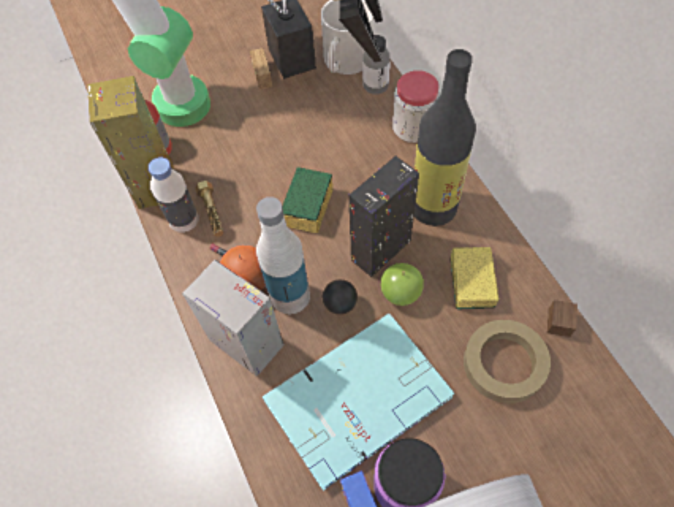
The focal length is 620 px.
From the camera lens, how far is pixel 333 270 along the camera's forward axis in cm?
94.7

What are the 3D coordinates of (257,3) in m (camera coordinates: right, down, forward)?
(-0.159, -0.494, 1.263)

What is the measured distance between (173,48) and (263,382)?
1.756 feet

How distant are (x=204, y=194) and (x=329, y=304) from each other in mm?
294

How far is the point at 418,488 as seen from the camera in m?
0.686

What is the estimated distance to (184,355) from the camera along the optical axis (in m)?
1.549

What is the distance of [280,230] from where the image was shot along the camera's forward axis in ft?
2.463

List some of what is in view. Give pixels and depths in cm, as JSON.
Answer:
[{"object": "sponge", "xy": [473, 278], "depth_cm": 89.7}, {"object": "book", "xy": [356, 400], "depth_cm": 82.3}, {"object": "jar", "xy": [413, 102], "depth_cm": 98.7}]

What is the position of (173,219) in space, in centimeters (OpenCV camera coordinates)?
(-25.4, -5.2, 96.3)

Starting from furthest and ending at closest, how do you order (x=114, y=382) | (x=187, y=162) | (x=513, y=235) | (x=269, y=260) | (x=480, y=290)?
(x=114, y=382)
(x=187, y=162)
(x=513, y=235)
(x=480, y=290)
(x=269, y=260)

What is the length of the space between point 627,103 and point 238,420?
1.644m

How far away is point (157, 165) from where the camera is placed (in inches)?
35.07

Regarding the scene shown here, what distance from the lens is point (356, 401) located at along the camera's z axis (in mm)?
822

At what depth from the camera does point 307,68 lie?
1.156 m

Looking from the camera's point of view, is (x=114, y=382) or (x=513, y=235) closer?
(x=513, y=235)

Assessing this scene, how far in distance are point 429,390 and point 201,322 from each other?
0.322 metres

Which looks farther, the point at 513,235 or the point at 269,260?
the point at 513,235

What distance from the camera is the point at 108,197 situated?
1813mm
